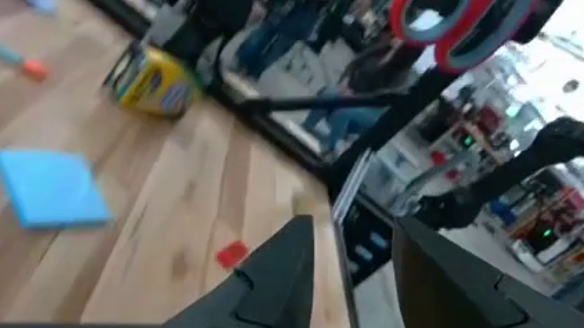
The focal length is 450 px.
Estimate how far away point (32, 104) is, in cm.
43.7
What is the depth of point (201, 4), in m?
0.712
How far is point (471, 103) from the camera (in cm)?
429.0
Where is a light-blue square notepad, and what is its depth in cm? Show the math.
Location: (51, 186)
Endpoints: (4, 188), (100, 188)
Apparent span = 100 - 4 = 96 px
Actual span ≈ 7.9 cm
Distance from the camera = focal length × actual span / apparent span = 450 × 7.9 / 96 = 37.0 cm
